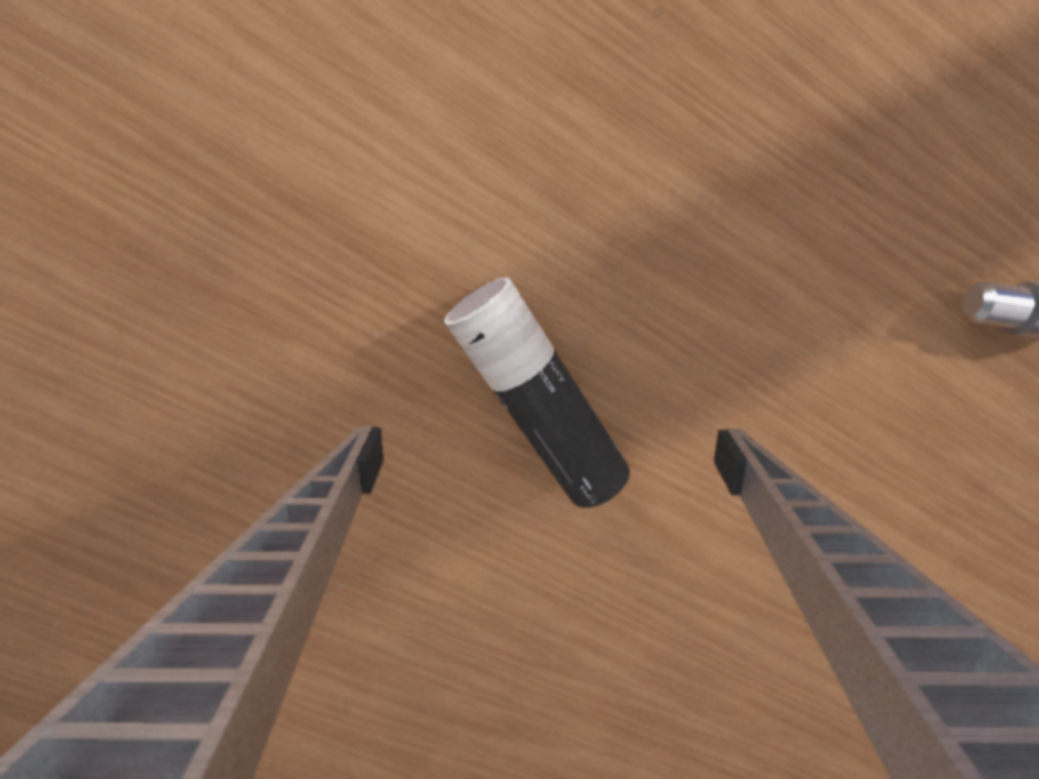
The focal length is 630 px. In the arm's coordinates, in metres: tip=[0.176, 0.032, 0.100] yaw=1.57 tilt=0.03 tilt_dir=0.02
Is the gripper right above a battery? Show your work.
Battery: at (539, 393)
Going straight down, the gripper lands at: (546, 408)
Offset right in the image ≈ -0.002 m
Offset up in the image ≈ 0.004 m
Image right, in the arm's axes = (cos(yaw), sin(yaw)) = (cos(1.57), sin(1.57)) = (0.001, 1.000)
Image up, in the arm's axes = (-sin(yaw), cos(yaw)) = (-1.000, 0.001)
Move = offset right × image right + offset up × image up = -0.002 × (0.001, 1.000) + 0.004 × (-1.000, 0.001) = (-0.004, -0.002) m
Target = tip + move = (0.176, 0.032) + (-0.004, -0.002) = (0.172, 0.030) m
Distance to move = √((-0.004)² + (-0.002)²) = 0.004 m
Lined up (within 0.02 m)? 0.004 < 0.02, so yes
